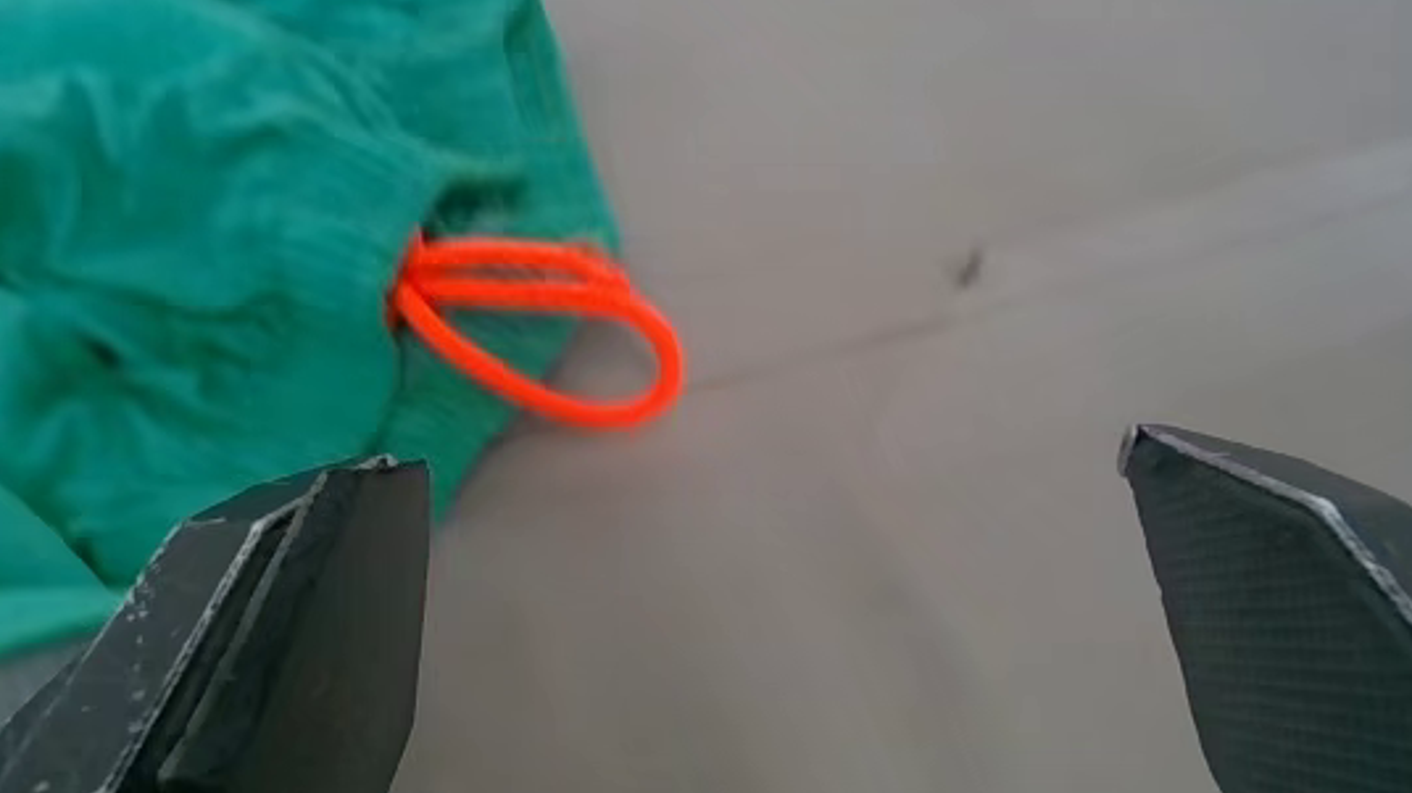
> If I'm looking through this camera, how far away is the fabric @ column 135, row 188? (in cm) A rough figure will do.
21 cm or so.
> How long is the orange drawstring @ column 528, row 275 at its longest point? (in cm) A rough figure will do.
Maybe 6 cm.
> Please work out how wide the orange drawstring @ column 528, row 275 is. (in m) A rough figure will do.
0.04 m wide.
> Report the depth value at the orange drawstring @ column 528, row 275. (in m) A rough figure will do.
Depth: 0.22 m.
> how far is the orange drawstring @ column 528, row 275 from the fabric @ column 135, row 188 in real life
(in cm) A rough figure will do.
Estimated: 8 cm.
